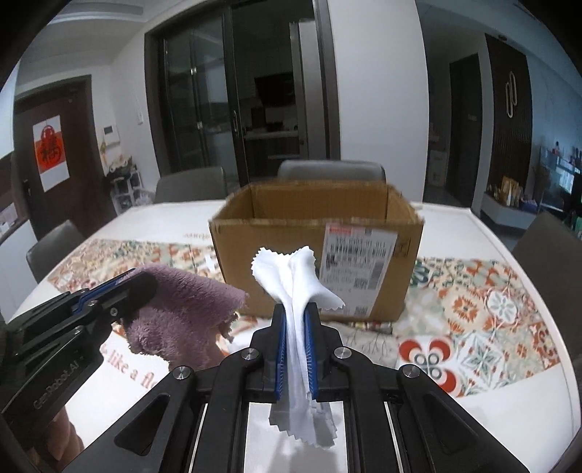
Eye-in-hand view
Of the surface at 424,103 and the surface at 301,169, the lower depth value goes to the surface at 301,169.
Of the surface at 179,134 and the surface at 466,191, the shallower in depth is the surface at 179,134.
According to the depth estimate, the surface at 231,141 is 1.5m from the camera.
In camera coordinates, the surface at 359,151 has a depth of 1.3m.
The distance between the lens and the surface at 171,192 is 0.8m.
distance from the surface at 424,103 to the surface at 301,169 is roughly 1.0m
